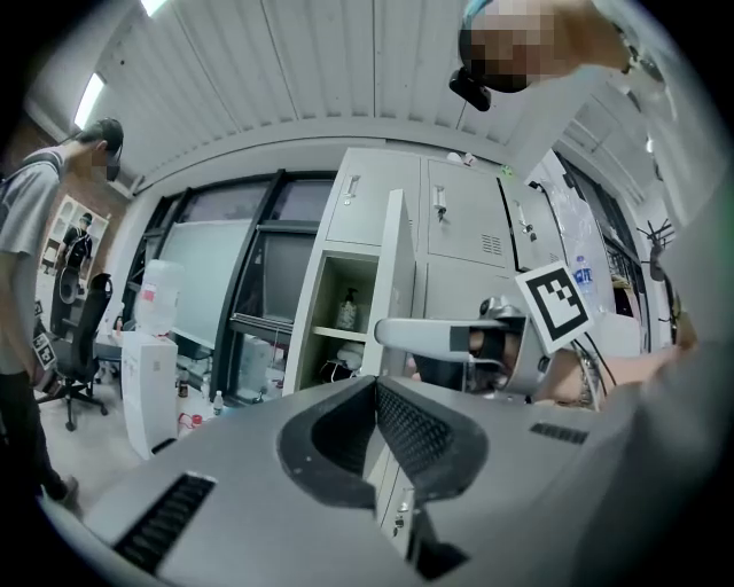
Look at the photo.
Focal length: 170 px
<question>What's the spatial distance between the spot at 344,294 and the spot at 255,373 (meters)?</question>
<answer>1.25</answer>
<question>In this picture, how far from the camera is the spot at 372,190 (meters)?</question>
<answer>0.51</answer>
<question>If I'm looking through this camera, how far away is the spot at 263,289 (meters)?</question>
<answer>1.36</answer>
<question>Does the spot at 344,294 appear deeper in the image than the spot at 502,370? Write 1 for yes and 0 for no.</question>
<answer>1</answer>
